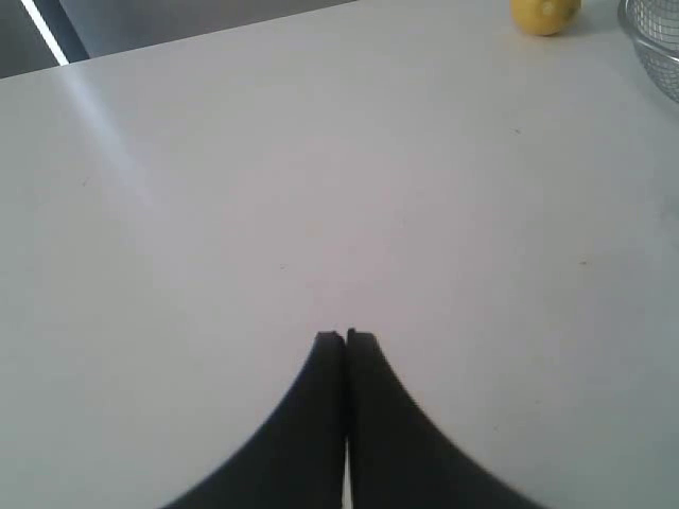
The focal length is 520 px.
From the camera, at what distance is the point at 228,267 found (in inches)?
12.91

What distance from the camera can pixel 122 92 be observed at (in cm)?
58.7

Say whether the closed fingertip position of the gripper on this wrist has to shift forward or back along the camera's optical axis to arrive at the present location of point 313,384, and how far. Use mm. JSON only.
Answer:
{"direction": "back", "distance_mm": 28}

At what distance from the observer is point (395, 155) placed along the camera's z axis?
39.0 cm

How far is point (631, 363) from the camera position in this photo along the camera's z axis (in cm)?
23.0

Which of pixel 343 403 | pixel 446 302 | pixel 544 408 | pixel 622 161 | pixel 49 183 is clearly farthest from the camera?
pixel 49 183

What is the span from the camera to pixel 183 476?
228 mm

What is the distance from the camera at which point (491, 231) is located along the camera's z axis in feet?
1.01

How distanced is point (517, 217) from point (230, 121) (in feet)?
0.93

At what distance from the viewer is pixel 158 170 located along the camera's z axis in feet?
1.44

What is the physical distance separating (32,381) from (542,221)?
299 millimetres

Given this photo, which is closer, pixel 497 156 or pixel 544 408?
pixel 544 408

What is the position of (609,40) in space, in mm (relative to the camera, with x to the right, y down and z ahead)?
(240, -168, 466)

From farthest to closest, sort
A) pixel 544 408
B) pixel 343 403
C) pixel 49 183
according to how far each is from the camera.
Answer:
pixel 49 183
pixel 544 408
pixel 343 403

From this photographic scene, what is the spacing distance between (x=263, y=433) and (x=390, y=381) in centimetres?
2.5

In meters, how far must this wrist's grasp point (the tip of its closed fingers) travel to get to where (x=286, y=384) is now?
0.14

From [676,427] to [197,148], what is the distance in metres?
0.38

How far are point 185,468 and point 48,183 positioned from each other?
0.32 m

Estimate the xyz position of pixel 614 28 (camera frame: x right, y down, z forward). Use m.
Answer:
(0.253, -0.185, 0.482)

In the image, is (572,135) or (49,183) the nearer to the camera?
(572,135)

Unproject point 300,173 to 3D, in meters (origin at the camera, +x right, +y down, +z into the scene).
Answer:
(-0.028, -0.044, 0.395)

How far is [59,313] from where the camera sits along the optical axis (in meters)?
0.32

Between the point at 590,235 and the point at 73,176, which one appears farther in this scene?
the point at 73,176

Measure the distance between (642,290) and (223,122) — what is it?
1.196 ft

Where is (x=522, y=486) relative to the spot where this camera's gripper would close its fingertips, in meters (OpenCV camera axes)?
(0.068, 0.065, 0.080)

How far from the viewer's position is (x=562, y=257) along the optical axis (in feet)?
0.93

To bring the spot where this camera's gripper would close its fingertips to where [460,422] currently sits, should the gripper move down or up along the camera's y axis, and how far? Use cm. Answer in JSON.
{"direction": "down", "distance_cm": 4.9}
